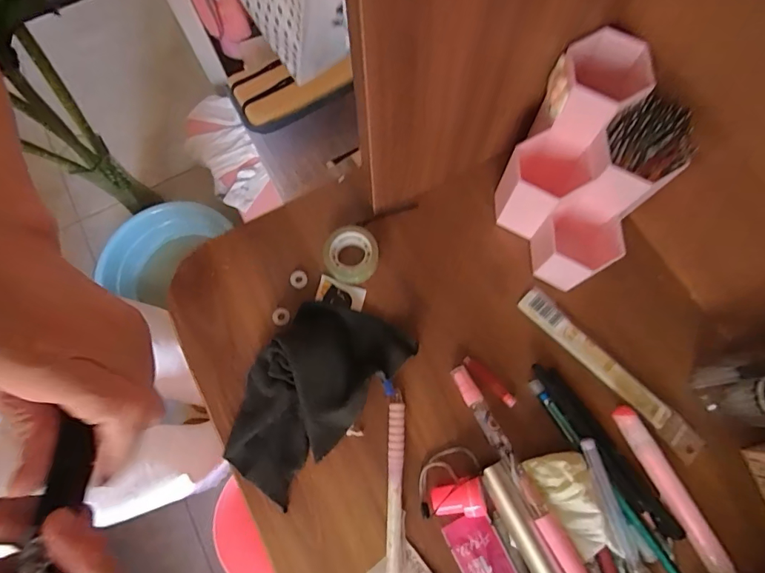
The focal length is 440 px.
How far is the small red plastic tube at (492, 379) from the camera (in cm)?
35.9
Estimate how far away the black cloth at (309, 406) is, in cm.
34.0
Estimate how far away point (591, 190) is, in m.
0.293
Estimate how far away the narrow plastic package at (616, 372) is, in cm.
35.7
